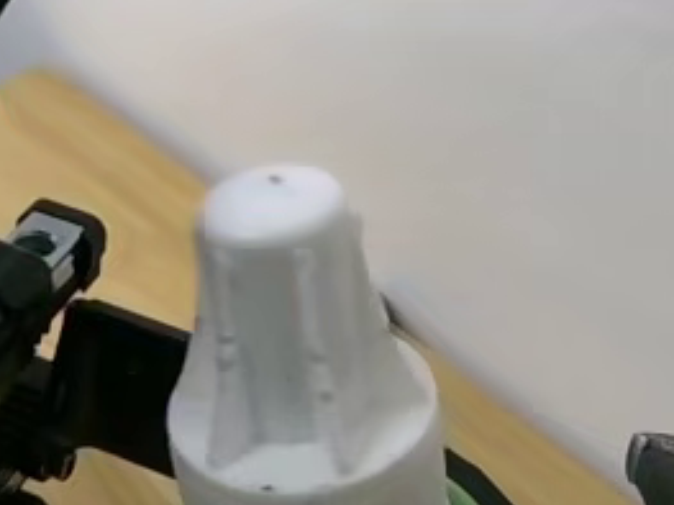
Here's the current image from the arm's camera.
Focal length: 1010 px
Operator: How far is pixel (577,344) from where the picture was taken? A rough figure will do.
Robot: 280 mm.
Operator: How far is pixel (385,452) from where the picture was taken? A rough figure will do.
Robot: 97 mm.
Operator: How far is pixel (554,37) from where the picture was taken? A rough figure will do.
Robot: 245 mm.
